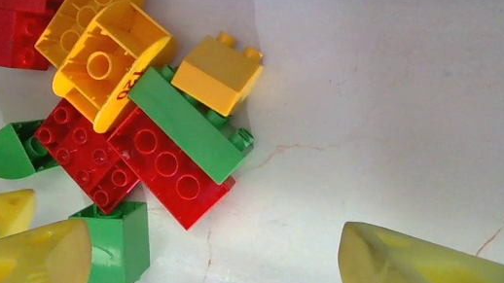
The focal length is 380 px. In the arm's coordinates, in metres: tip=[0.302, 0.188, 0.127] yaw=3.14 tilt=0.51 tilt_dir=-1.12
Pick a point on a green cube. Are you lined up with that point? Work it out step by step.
Green cube: at (116, 248)
Spot straight below the gripper: (265, 164)
Gap right in the image ≈ -0.072 m
Gap up in the image ≈ -0.041 m
Image right, in the arm's axes = (cos(yaw), sin(yaw)) = (cos(3.14), sin(3.14)) = (-1.000, 0.002)
Image up, in the arm's axes = (-sin(yaw), cos(yaw)) = (-0.002, -1.000)
Move = gap right · image right + gap up · image up = -0.072 · (-1.000, 0.002) + (-0.041) · (-0.002, -1.000) = (0.072, 0.041) m
Goal = tip + move = (0.302, 0.188) + (0.072, 0.041) = (0.374, 0.229) m
Length of the move = √(0.072² + 0.041²) = 0.083 m
Lined up (within 0.02 m)? 0.083 ≥ 0.02, so no
